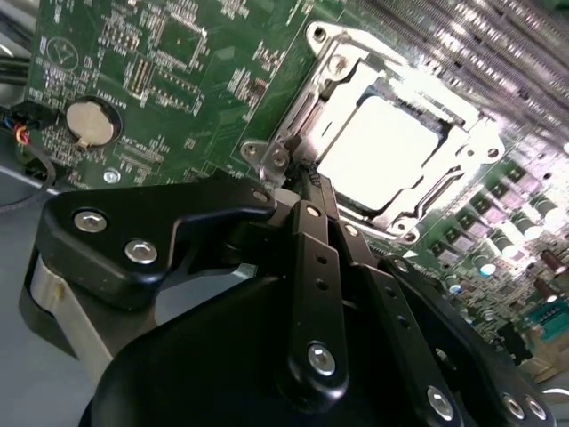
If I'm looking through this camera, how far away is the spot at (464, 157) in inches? 6.1
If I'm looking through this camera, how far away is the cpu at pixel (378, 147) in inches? 5.9
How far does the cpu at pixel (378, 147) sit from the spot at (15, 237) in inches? 6.3
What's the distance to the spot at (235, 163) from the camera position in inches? 6.6
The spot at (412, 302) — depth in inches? 4.2
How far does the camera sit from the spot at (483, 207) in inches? 6.8
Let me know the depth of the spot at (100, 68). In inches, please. 5.7
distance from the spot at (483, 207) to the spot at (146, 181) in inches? 6.5
